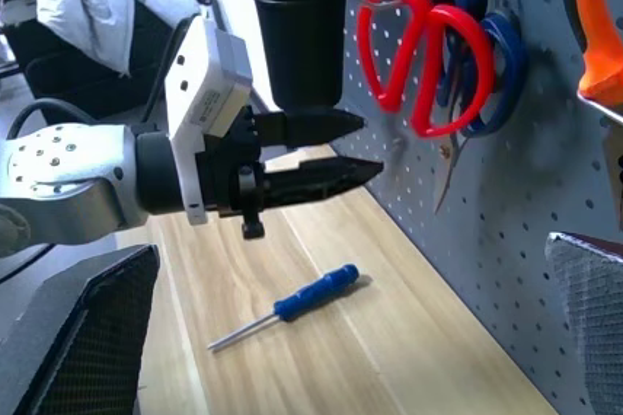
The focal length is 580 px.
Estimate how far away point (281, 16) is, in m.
0.423
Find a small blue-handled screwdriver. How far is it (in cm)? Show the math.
Location: (334, 283)
Edges: (213, 350), (357, 271)
Apparent size = sqrt((357 - 213)^2 + (350 - 271)^2) = 164 px
Physical size: about 15.0 cm
Distance from the camera = focal length * physical size / apparent size = 580 * 15.0 / 164 = 53.0 cm
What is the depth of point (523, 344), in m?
0.421
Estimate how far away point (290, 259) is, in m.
0.589
